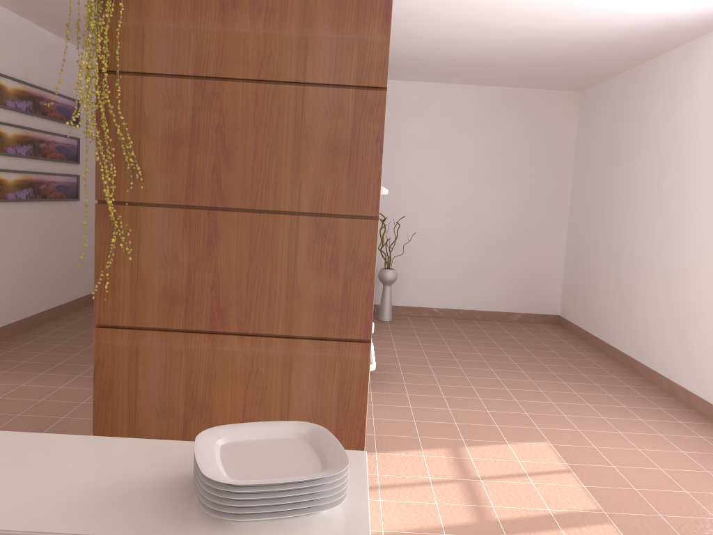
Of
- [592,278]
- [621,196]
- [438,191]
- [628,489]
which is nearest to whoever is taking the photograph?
[628,489]

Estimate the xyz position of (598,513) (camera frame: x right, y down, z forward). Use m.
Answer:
(1.02, 1.04, 2.60)

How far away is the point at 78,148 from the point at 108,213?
14.7 feet

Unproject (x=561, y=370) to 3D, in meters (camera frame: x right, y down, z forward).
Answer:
(1.62, 0.81, 4.87)

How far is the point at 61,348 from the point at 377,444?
275 cm

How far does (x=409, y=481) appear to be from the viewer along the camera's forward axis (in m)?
2.80

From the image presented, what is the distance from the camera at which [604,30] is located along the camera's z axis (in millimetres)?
4267

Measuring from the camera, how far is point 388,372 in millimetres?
4520

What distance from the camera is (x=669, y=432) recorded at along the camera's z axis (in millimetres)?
3624

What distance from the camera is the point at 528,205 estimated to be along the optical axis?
21.8 ft

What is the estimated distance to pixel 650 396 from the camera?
432 centimetres

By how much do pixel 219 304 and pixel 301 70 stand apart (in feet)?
2.57

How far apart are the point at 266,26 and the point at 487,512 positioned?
2043mm

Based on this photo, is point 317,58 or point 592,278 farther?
point 592,278

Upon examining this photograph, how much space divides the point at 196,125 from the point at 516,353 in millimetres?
4068

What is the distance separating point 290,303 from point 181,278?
0.36 metres

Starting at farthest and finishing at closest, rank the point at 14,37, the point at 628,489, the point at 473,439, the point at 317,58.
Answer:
1. the point at 14,37
2. the point at 473,439
3. the point at 628,489
4. the point at 317,58

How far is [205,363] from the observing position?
6.60 ft

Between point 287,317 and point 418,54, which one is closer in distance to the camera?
point 287,317

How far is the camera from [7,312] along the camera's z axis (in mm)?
4860

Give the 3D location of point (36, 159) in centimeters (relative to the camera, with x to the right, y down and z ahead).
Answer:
(-268, -90, 517)

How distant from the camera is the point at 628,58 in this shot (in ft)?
16.3
